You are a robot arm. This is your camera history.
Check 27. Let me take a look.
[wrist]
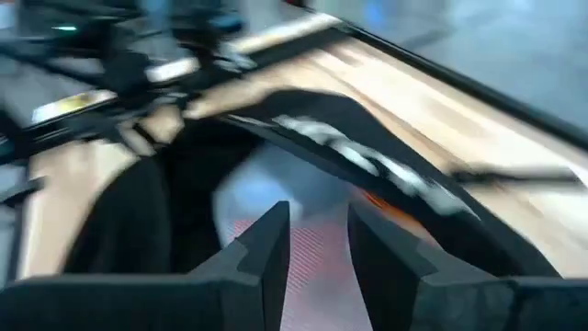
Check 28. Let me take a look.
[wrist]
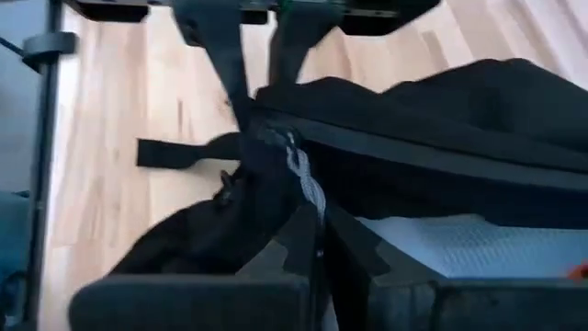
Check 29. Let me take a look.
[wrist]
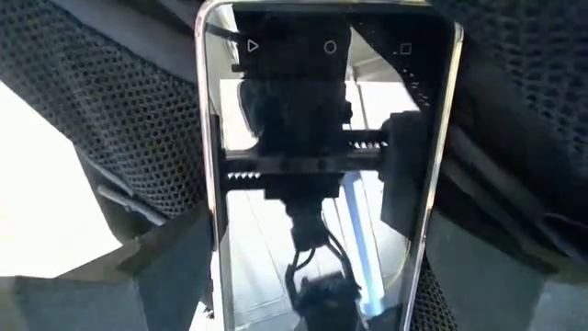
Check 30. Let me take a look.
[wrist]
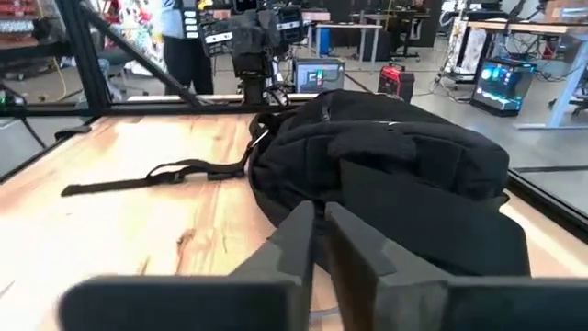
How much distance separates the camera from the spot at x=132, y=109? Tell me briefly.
70.6 centimeters or so.

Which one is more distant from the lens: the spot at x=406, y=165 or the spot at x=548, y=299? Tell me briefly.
The spot at x=406, y=165 is the more distant one.

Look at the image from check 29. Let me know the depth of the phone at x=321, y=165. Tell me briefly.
Approximately 9.2 centimeters.

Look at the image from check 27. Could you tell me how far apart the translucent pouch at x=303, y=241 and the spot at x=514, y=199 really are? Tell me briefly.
Around 26.8 centimeters, point to point.

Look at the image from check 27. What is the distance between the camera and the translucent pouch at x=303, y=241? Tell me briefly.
I'd estimate 35.2 centimeters.

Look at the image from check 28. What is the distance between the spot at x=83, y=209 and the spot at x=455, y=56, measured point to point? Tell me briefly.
Close to 39.2 centimeters.

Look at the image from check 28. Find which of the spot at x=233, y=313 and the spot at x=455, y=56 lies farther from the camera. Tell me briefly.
The spot at x=455, y=56 is further.

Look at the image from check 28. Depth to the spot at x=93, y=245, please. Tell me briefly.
Looks like 25.9 centimeters.

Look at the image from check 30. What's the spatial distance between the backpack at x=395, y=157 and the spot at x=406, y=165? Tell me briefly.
Best guess: 1.3 centimeters.

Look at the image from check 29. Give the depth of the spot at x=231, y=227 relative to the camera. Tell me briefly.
About 9.7 centimeters.

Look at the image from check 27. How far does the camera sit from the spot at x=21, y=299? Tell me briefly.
3.4 centimeters or so.

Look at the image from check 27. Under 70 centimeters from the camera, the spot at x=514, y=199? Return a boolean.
true

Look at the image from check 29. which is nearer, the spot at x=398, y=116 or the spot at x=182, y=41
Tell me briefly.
The spot at x=398, y=116, it seems.

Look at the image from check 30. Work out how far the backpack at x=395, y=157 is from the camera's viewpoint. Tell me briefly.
I'd estimate 22.4 centimeters.

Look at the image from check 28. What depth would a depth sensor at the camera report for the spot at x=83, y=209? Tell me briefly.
26.9 centimeters, roughly.

